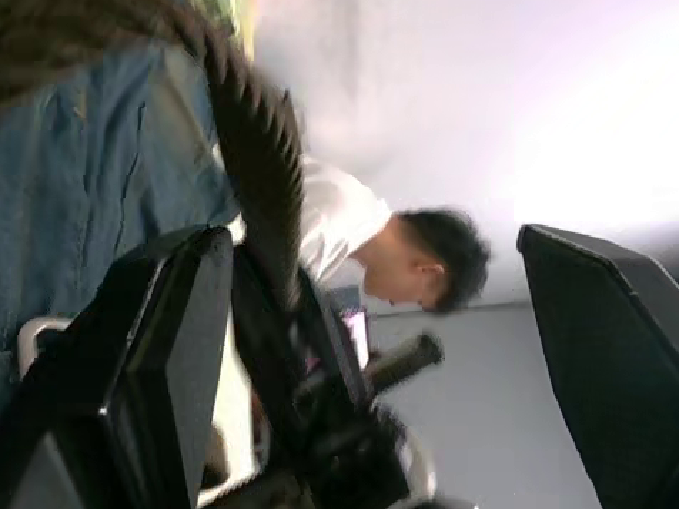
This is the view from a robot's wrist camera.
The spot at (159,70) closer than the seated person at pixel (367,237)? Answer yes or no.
yes
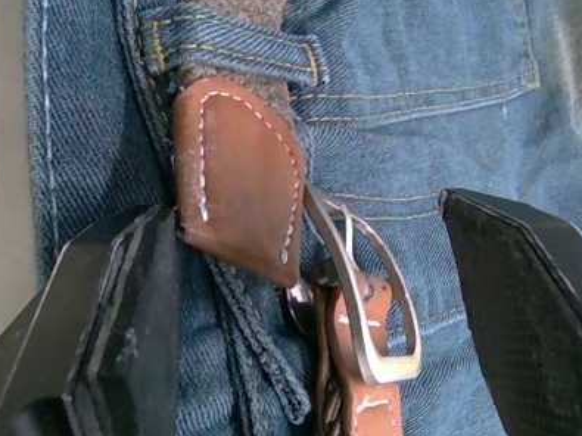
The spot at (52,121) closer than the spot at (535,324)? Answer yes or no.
no
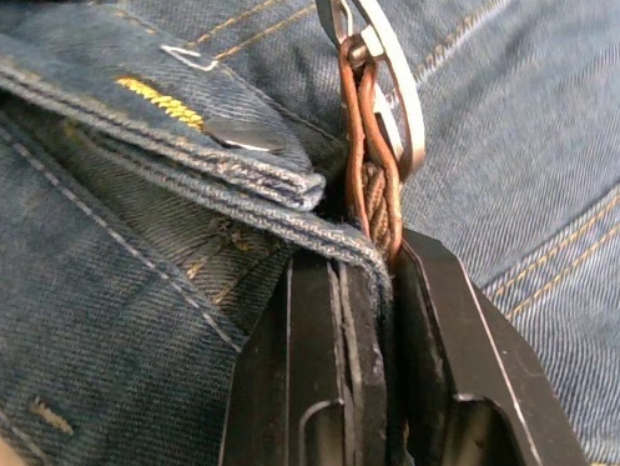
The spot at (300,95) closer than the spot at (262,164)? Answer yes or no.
no
